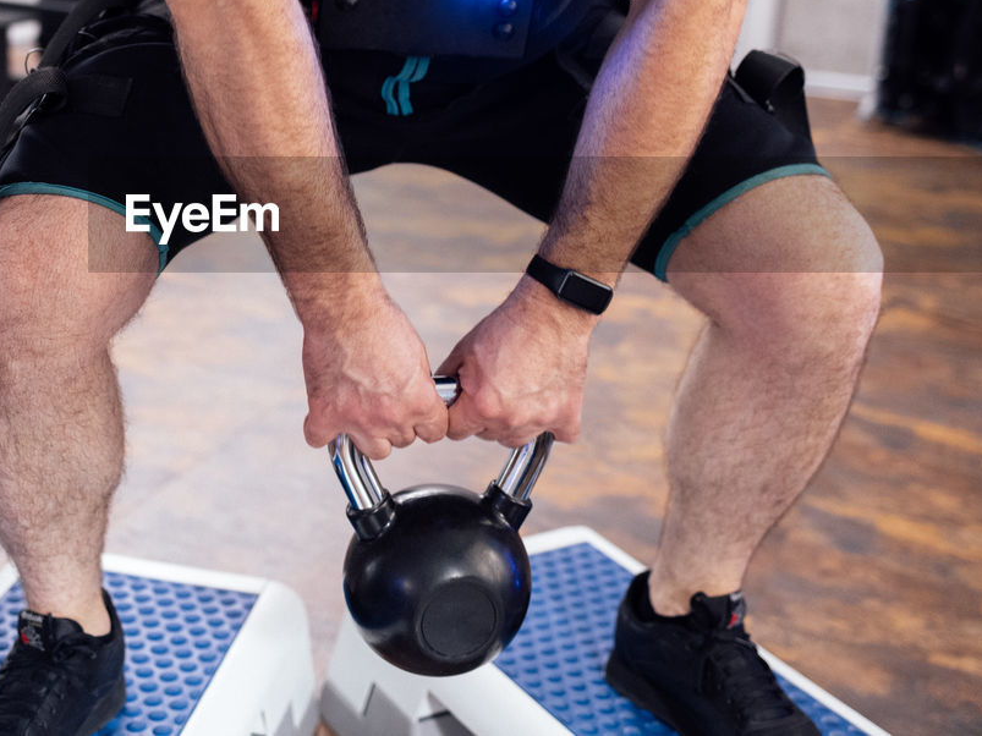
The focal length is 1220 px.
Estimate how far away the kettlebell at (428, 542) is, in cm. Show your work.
Endpoints: (549, 434), (387, 661)
True size ≈ 22.0 cm
Apparent size = √((549 − 387)² + (661 − 434)²) = 279 px
Depth = focal length × true size / apparent size = 1220 × 22.0 / 279 = 96.2 cm
